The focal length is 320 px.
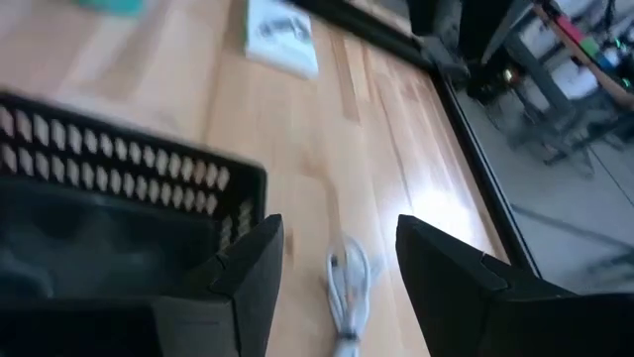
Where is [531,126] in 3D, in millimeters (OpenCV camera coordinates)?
(2056, -469, 3036)

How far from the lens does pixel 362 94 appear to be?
1.350 ft

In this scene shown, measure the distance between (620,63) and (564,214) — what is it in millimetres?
1334

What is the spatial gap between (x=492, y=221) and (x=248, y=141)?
314 millimetres

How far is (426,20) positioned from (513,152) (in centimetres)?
316.5

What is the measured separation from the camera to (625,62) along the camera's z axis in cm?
260.6

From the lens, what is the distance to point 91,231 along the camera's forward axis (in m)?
0.176

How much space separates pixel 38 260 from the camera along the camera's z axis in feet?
0.520

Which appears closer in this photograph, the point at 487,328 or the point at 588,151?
the point at 487,328

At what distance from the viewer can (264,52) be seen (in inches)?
13.30

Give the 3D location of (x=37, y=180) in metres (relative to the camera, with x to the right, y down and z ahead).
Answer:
(-0.152, 0.003, 0.174)

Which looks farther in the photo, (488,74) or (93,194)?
(488,74)

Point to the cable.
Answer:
(348, 288)

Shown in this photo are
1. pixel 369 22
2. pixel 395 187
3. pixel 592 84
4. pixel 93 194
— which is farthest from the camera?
pixel 592 84

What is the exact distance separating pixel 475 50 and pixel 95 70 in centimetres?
25.4

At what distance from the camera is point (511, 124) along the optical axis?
124.47 inches

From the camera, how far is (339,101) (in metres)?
0.376

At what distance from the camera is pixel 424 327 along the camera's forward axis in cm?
8.7
